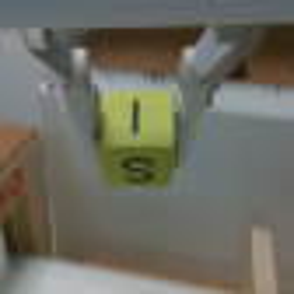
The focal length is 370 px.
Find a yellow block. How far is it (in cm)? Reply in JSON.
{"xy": [138, 138], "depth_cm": 18.3}
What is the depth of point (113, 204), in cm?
40.0
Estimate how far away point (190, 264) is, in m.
0.417
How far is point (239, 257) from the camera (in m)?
0.396
